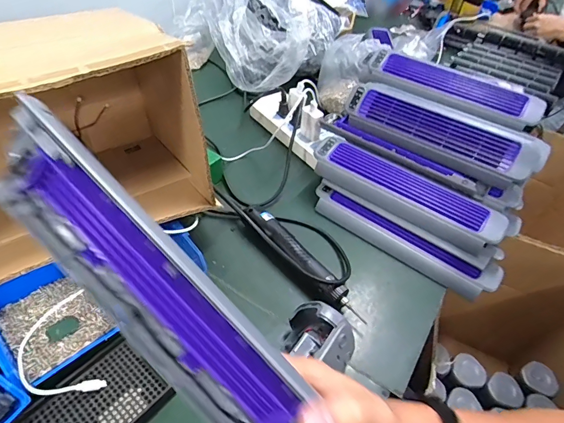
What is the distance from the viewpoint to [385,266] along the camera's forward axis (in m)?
0.57

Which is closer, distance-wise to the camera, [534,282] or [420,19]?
[534,282]

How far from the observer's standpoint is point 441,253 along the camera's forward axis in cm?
56.6

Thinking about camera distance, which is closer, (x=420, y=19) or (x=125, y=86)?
(x=125, y=86)

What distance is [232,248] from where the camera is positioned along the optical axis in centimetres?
57.5

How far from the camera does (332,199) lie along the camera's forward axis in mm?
631

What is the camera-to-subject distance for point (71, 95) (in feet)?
2.02

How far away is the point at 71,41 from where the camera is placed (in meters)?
0.46

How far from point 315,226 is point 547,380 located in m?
0.78

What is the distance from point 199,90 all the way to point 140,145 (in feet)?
0.96

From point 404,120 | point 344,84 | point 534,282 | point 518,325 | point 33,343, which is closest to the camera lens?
point 33,343

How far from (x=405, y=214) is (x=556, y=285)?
29.95 inches

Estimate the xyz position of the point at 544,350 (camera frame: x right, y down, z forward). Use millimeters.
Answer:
(857, 454, 1234)

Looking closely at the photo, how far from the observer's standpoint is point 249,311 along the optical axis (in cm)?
50.7

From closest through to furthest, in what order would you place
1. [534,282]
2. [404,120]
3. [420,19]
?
[404,120] → [534,282] → [420,19]

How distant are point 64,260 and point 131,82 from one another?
0.48 m

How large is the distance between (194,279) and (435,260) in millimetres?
449

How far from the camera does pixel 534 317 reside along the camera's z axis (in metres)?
1.17

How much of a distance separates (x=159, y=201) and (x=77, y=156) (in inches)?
14.87

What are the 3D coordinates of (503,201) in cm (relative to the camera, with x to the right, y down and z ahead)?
(35.1, -1.6, 59.8)

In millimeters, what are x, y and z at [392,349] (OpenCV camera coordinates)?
(142, 177, 489)

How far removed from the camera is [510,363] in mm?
1315
